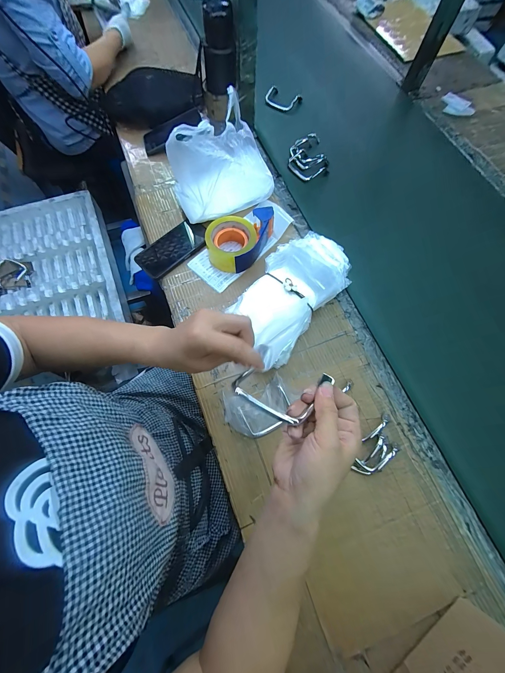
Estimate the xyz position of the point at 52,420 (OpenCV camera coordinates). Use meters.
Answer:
(-0.181, 0.076, 0.234)

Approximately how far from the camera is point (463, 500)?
0.422 m

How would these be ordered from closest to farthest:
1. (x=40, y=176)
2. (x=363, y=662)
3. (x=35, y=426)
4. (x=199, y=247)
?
(x=35, y=426)
(x=363, y=662)
(x=199, y=247)
(x=40, y=176)

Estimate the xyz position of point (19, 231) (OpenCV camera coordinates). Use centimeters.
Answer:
(-75.6, -34.0, 83.6)

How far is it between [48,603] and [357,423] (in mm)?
270

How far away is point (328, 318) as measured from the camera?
20.85 inches

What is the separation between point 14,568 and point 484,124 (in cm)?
124.3

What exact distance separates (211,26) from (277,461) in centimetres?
79.4

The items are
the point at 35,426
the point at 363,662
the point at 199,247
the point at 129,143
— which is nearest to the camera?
the point at 35,426

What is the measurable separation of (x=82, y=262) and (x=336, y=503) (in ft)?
2.999

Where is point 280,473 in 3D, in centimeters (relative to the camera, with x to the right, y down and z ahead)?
(2.7, 13.3, 25.4)

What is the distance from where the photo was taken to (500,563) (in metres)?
0.398

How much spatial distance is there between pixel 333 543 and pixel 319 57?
4.588 ft

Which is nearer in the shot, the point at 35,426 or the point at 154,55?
the point at 35,426

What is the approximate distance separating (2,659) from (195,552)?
33.2 centimetres

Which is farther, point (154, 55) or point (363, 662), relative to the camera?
point (154, 55)

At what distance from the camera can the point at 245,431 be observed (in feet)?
1.429

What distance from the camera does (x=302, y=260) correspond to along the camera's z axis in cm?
46.6

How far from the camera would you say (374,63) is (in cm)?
84.4

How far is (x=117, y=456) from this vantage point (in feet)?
0.852

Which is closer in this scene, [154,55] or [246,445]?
[246,445]

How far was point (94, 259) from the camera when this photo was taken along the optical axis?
0.810m

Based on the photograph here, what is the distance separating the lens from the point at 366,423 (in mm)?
459
